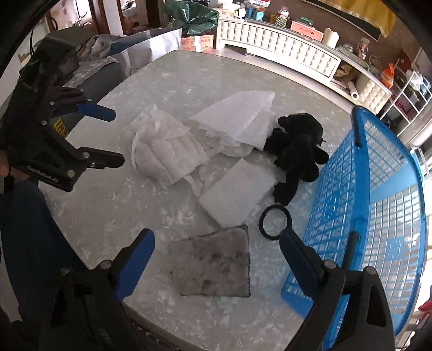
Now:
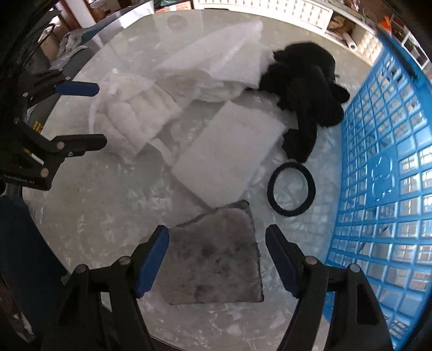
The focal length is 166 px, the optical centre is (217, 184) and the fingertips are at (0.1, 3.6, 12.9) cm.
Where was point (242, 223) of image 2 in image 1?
[242, 238]
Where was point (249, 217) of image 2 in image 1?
[247, 235]
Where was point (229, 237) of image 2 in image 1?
[233, 248]
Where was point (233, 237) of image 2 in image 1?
[235, 248]
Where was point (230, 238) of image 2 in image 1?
[233, 248]
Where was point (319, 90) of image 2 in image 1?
[305, 154]
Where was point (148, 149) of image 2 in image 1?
[180, 181]
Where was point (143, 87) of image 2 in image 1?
[181, 132]
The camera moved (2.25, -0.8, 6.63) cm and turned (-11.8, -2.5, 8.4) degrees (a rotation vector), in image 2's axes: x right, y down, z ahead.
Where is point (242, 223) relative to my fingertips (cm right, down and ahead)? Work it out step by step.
In image 1: (242, 238)
Lens distortion: too large to triangulate
Depth ≈ 11.6 cm
Right of the camera = (x - centre x) · depth / focal length = (242 - 217) · 11.6 / 166 = 1.7 cm
Down from the camera = (y - centre y) · depth / focal length = (223 - 184) · 11.6 / 166 = 2.7 cm
Offset = (right, down, depth) - fingertips = (1.7, 2.7, 11.6) - (0.1, 3.6, 12.9) = (1.6, -0.9, -1.3) cm
Between the fingers? maybe
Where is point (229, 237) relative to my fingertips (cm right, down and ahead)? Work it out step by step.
In image 1: (233, 248)
Lens distortion: too large to triangulate
Depth ≈ 11.6 cm
Right of the camera ≈ 0.9 cm
Down from the camera ≈ 3.9 cm
Offset = (right, down, depth) - fingertips = (0.9, 3.9, 11.6) - (0.1, 3.6, 12.9) = (0.8, 0.3, -1.3) cm
Between the fingers? yes
